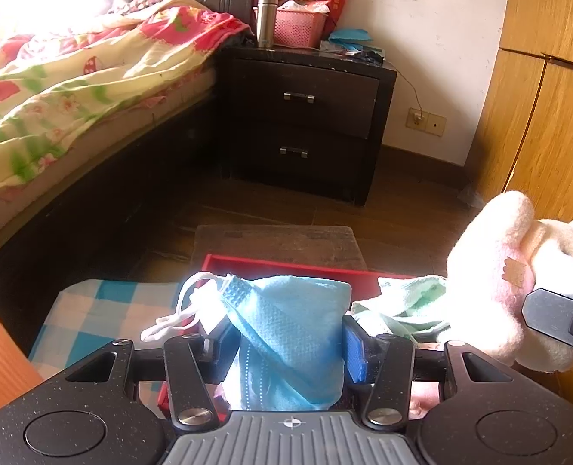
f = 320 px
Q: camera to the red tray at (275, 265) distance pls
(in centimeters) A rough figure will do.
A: 35 centimeters.
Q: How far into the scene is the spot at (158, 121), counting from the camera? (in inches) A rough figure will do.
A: 28 inches.
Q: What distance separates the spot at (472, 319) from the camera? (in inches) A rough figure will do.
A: 5 inches.
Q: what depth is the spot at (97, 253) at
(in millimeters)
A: 678 millimeters.
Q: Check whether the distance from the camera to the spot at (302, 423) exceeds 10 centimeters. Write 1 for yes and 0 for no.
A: 0
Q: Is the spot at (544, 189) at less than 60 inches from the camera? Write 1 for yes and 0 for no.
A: 1
